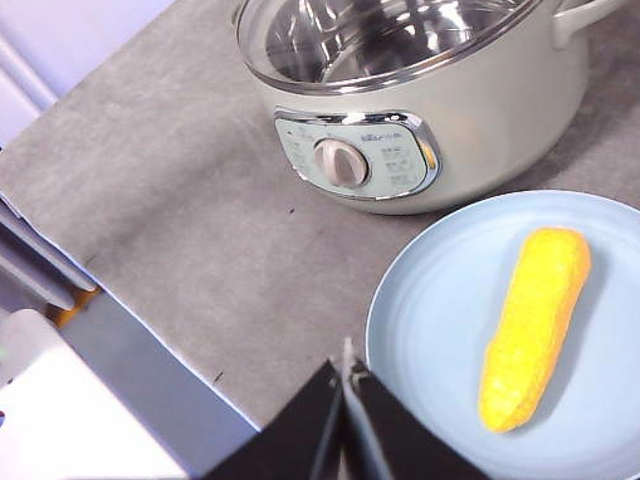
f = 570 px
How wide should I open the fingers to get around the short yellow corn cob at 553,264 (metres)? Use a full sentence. Measured across, the short yellow corn cob at 553,264 comes to 0.035 m.
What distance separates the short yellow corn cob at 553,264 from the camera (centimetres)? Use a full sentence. The short yellow corn cob at 553,264 sits 33.0 cm from the camera.
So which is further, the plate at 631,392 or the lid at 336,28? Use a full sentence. Between the plate at 631,392 and the lid at 336,28, the one lying at greater depth is the lid.
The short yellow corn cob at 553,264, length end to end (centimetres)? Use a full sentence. The real-world length of the short yellow corn cob at 553,264 comes to approximately 12.7 cm.
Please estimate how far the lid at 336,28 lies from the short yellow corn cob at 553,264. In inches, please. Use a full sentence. Taking depth into account, the lid at 336,28 and the short yellow corn cob at 553,264 are 11.1 in apart.
